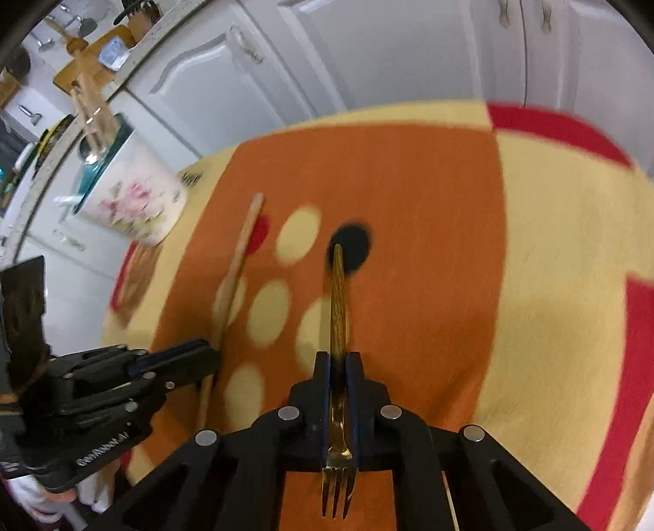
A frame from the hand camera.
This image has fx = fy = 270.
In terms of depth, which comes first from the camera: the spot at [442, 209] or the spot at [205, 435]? It looks like the spot at [205, 435] is nearer.
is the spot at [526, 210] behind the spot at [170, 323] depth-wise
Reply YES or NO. NO
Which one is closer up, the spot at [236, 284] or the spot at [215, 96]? I'd say the spot at [236, 284].
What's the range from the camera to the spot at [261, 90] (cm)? About 49 cm from the camera.
